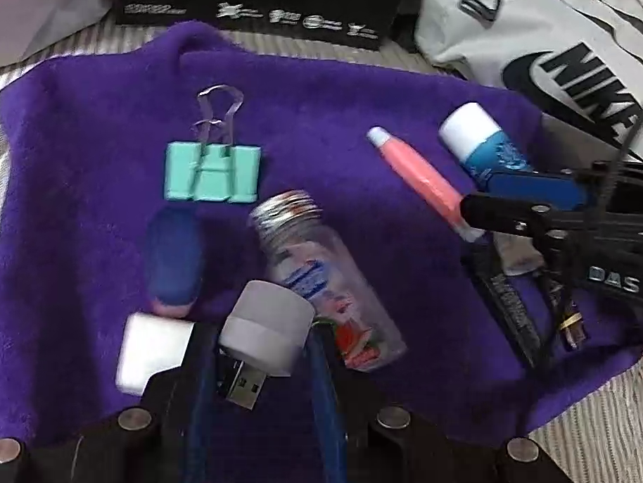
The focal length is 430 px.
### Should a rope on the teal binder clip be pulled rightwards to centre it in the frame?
Yes

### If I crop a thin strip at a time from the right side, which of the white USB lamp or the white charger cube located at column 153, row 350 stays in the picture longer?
The white charger cube

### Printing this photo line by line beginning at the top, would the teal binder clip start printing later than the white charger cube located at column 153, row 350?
No

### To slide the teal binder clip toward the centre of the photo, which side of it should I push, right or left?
Left

